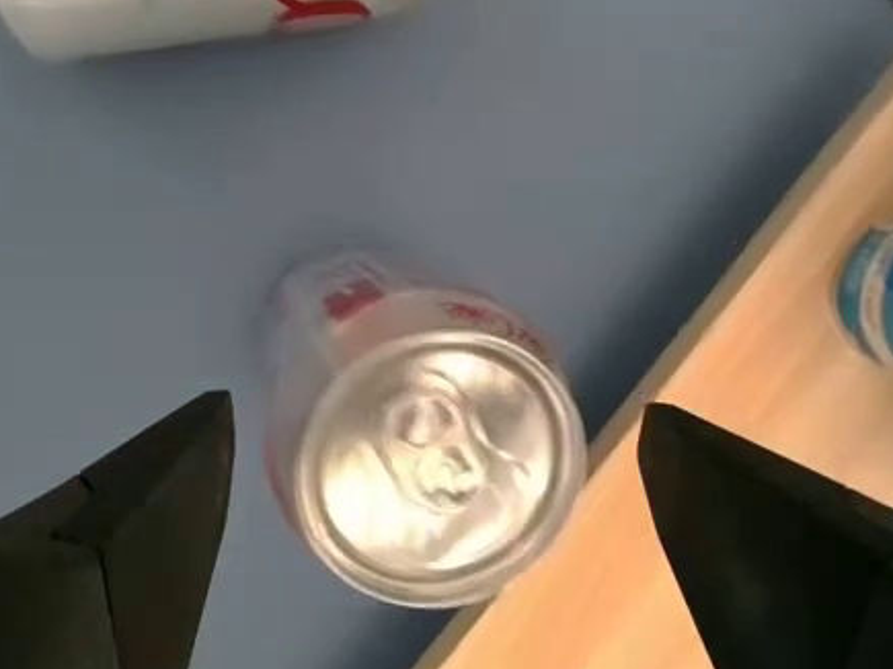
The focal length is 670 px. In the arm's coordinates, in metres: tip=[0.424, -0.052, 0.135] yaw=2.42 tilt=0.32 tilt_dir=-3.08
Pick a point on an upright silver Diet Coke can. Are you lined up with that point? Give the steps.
Upright silver Diet Coke can: at (425, 460)
Spot straight below the gripper: (415, 408)
Gap right in the image: about 0.002 m
Gap up in the image: about -0.010 m
Image right, in the arm's axes = (cos(yaw), sin(yaw)) = (cos(2.42), sin(2.42)) = (-0.751, 0.661)
Image up, in the arm's axes = (-sin(yaw), cos(yaw)) = (-0.661, -0.751)
Move = gap right * image right + gap up * image up = 0.002 * (-0.751, 0.661) + (-0.010) * (-0.661, -0.751) = (0.005, 0.009) m
Target = tip + move = (0.424, -0.052) + (0.005, 0.009) = (0.429, -0.043) m
Length of the move = sqrt(0.005^2 + 0.009^2) = 0.010 m
Lined up (within 0.02 m)? 0.010 < 0.02, so yes
